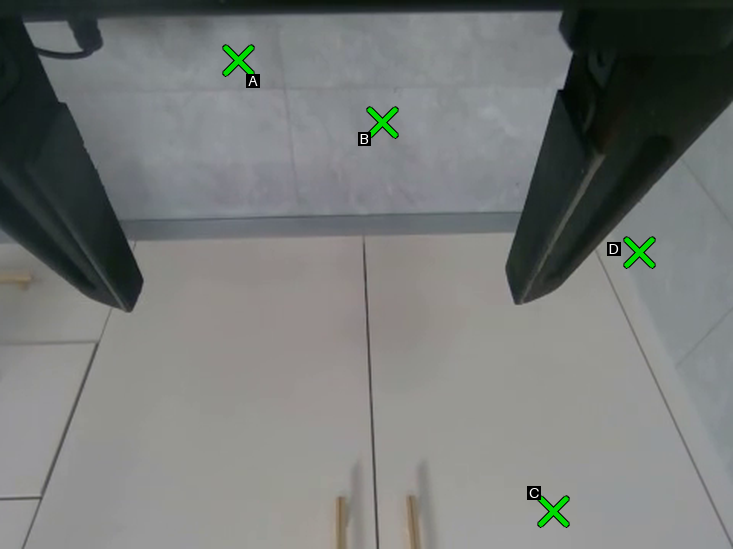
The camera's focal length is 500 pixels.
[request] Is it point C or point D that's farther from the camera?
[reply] point D
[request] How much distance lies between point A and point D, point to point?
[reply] 68.4 cm
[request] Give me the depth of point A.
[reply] 73.4 cm
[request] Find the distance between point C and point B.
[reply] 61.7 cm
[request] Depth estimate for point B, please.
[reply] 82.7 cm
